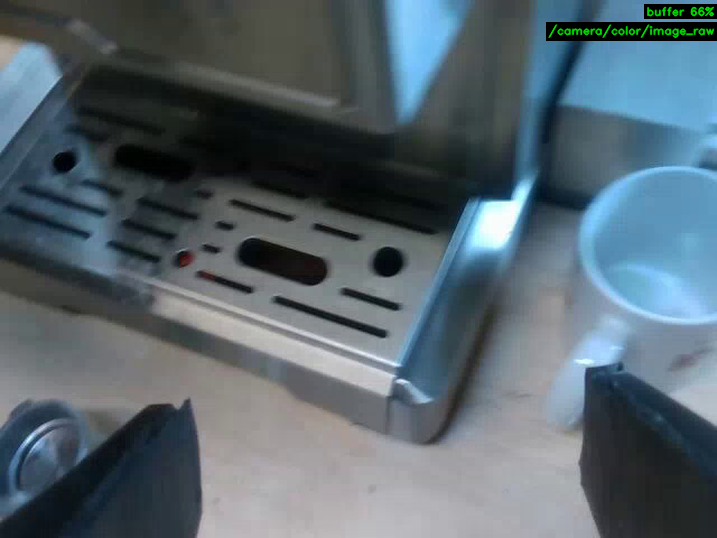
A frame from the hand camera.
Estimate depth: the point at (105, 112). Approx. 445 mm
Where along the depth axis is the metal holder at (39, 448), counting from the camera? Approx. 384 mm
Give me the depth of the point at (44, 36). Approx. 208 mm
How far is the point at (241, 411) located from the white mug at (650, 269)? Approx. 244 mm
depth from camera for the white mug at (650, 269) Approx. 380 mm
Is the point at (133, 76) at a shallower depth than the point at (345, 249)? No
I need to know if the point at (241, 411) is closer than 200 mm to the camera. No
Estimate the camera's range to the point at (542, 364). Approx. 384 mm
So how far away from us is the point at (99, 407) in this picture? Approx. 411 mm
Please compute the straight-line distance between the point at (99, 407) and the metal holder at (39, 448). Approx. 40 mm
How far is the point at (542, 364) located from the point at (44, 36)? Approx. 289 mm
